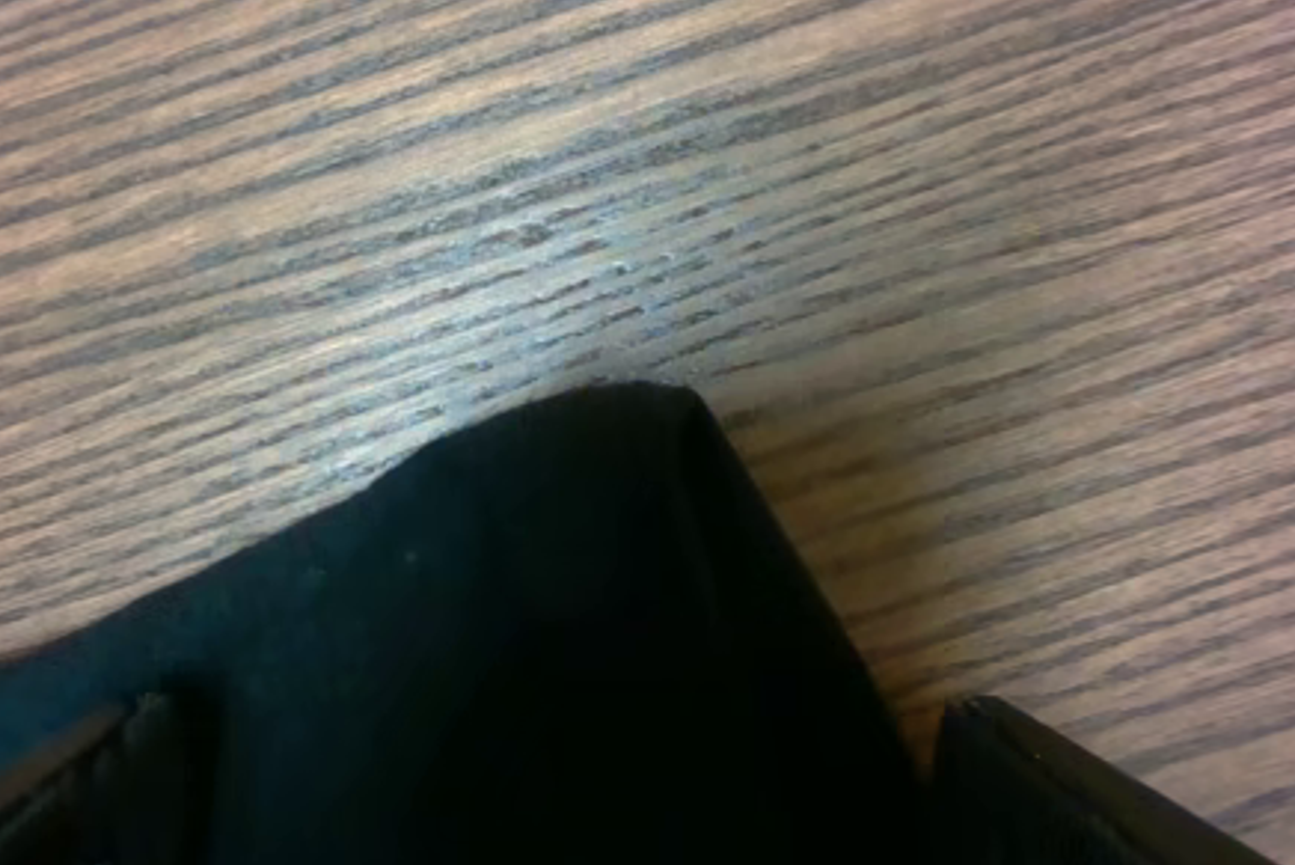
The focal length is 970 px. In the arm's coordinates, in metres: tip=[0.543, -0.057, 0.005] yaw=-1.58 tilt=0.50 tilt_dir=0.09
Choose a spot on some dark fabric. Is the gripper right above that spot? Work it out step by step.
Dark fabric: pixel (553, 732)
Where the gripper would land: (558, 723)
Error right in the image ≈ -0.001 m
Error up in the image ≈ -0.001 m
Image right, in the arm's axes = (cos(yaw), sin(yaw)) = (cos(-1.58), sin(-1.58)) = (-0.009, -1.000)
Image up, in the arm's axes = (-sin(yaw), cos(yaw)) = (1.000, -0.009)
Move = error right * image right + error up * image up = -0.001 * (-0.009, -1.000) + (-0.001) * (1.000, -0.009) = (-0.001, 0.001) m
Goal = tip + move = (0.543, -0.057) + (-0.001, 0.001) = (0.542, -0.056) m
Distance to move = sqrt((-0.001)^2 + 0.001^2) = 0.001 m
Lined up (within 0.02 m)? 0.001 < 0.02, so yes
